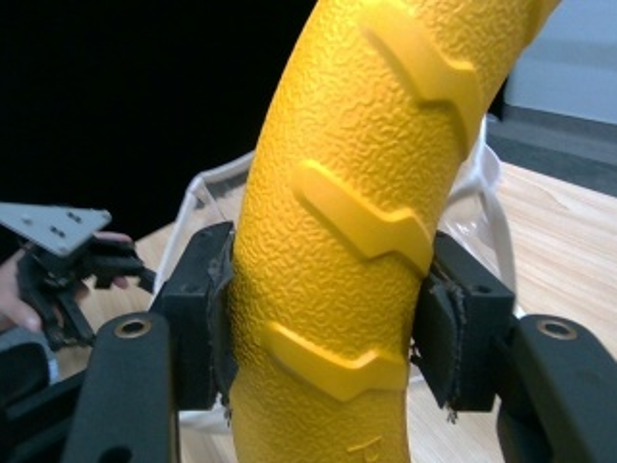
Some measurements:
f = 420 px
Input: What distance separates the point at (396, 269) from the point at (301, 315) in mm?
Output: 19 mm.
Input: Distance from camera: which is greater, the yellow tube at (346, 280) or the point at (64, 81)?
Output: The point at (64, 81).
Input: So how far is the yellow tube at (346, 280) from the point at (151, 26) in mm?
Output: 1262 mm.
